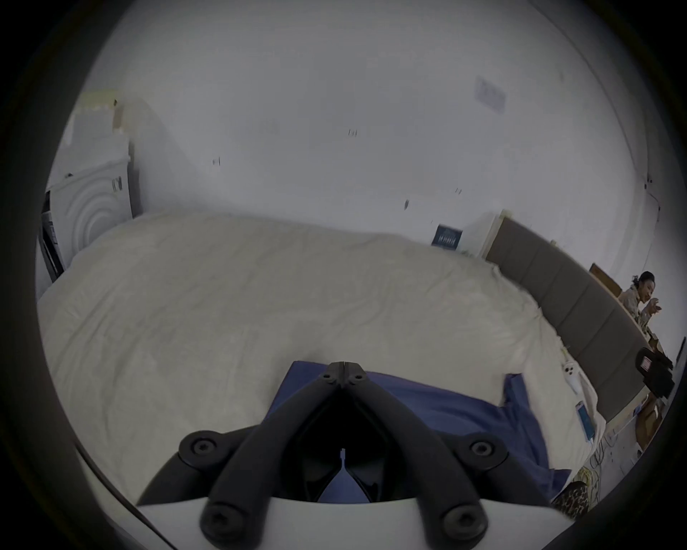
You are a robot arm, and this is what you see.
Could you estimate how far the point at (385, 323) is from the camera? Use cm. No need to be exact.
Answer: roughly 46 centimeters
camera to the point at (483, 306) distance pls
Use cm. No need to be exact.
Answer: roughly 59 centimeters
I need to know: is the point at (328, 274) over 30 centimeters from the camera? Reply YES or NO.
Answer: YES
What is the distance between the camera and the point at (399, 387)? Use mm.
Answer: roughly 311 millimeters
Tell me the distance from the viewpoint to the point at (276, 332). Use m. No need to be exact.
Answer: roughly 0.37 meters
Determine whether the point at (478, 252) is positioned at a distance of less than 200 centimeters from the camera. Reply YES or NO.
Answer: YES
